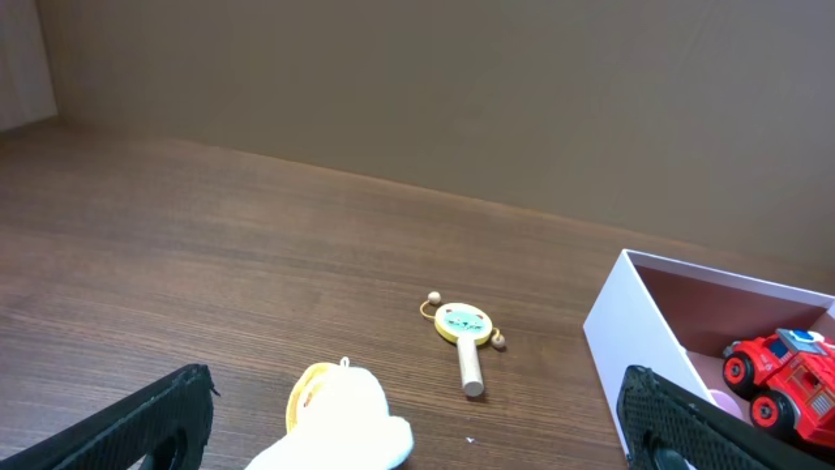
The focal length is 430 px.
If the red fire truck were slid straight toward the rattle, would it move left or right across the image? Answer: left
Which direction, right or left from the camera's perspective, does the red fire truck travel if someone pushes it directly away from the rattle? Answer: right
